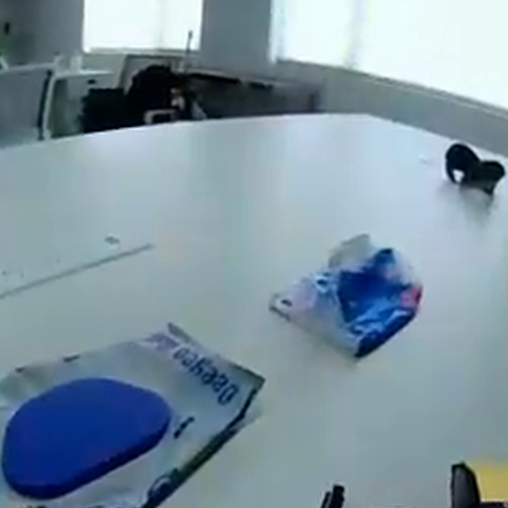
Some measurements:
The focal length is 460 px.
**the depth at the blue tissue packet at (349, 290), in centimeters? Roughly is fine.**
It's about 39 centimeters away.

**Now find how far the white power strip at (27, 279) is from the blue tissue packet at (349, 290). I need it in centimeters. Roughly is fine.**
31 centimeters

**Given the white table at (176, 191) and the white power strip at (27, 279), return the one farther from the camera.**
the white table

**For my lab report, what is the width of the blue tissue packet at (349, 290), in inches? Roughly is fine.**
3 inches wide.

